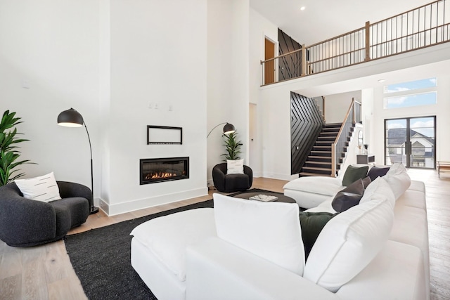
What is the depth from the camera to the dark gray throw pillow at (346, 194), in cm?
166.7
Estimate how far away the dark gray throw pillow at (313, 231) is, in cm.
111.8
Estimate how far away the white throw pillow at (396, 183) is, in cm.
224.6
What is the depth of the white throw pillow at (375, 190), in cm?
145.3
